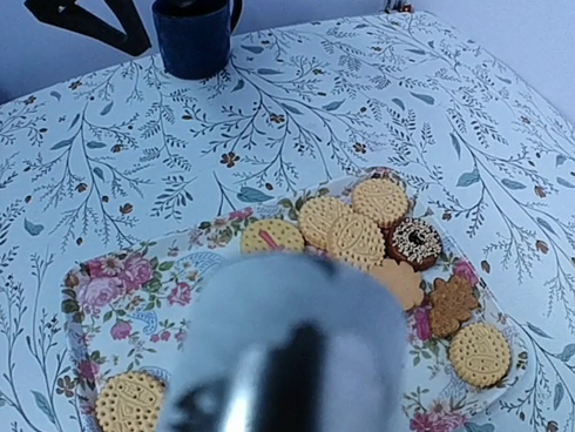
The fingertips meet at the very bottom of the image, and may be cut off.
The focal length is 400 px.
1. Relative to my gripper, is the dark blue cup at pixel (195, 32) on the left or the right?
left
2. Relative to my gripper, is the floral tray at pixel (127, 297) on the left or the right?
left
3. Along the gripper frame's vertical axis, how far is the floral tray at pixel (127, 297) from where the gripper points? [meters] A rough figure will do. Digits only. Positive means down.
0.08
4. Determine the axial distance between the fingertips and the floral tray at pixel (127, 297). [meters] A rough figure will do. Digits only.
0.17
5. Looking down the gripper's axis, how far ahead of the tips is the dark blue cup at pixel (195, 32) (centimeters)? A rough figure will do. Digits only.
38
